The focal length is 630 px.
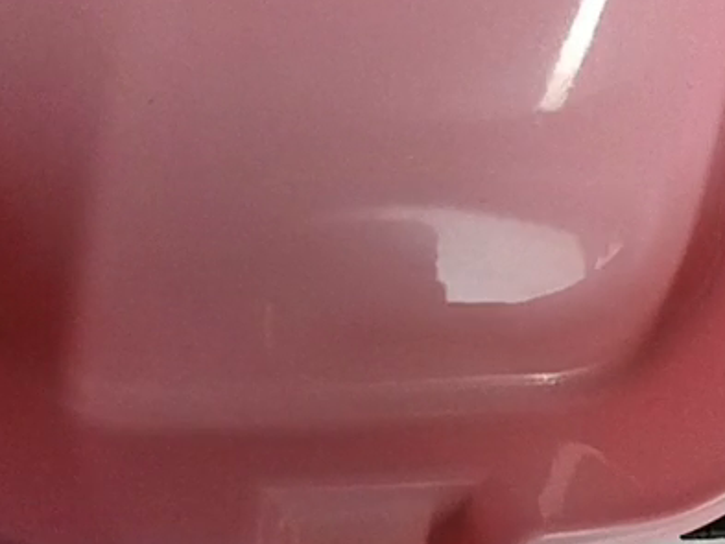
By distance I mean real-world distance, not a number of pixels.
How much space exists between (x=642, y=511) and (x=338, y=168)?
0.06 meters

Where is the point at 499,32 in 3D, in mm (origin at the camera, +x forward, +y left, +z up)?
(81, -19, 33)

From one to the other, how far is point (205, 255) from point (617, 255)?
0.194 ft

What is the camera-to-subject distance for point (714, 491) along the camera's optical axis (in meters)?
0.07

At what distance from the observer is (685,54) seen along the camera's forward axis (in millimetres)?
84

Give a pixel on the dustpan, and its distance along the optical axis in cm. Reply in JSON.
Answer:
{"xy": [364, 225], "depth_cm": 8.4}

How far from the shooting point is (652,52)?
8.4 cm

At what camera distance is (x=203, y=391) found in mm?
85

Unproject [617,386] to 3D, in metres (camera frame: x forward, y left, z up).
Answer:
(0.087, -0.038, -0.017)

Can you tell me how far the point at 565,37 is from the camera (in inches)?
3.24

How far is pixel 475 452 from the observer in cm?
7.8

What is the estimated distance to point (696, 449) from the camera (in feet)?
0.23

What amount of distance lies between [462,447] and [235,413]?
0.03 metres

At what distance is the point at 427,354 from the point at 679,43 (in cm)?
6.1

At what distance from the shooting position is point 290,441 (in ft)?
0.27
